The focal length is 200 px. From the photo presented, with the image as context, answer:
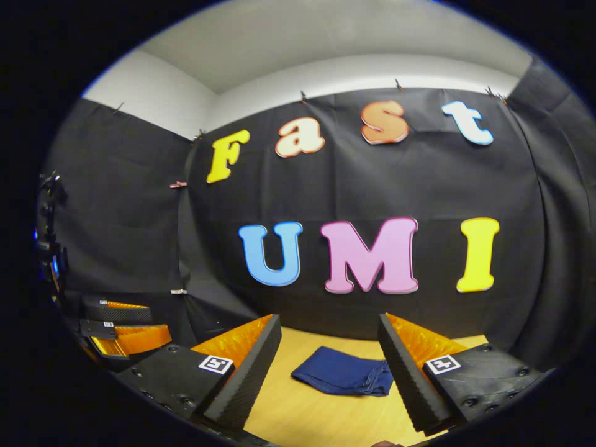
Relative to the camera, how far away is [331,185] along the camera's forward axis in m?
0.744

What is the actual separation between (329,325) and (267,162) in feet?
2.884

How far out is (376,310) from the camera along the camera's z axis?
67.1cm

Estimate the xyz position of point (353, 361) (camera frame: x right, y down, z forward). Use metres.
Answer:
(0.171, 0.548, 0.513)

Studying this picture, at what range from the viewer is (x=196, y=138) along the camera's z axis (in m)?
1.093

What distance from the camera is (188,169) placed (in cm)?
104.7

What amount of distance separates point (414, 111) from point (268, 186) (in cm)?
73.0

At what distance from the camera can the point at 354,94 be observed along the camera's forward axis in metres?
0.687

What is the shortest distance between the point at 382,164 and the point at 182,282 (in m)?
1.132

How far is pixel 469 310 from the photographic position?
494 millimetres

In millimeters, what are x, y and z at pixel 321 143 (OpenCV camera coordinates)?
(88, -382, 772)

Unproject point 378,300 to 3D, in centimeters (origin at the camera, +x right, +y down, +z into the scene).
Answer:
(30.3, 33.9, 66.8)

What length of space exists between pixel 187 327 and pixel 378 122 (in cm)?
148.7

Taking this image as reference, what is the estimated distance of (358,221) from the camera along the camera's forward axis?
0.697 m

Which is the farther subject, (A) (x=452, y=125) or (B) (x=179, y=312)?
(B) (x=179, y=312)

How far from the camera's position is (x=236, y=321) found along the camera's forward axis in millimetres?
912

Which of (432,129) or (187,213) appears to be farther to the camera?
(187,213)

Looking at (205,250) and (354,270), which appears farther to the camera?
(205,250)

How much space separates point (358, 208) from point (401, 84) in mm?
709

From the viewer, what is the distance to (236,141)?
36.54 inches

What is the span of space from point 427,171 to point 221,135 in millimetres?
1077
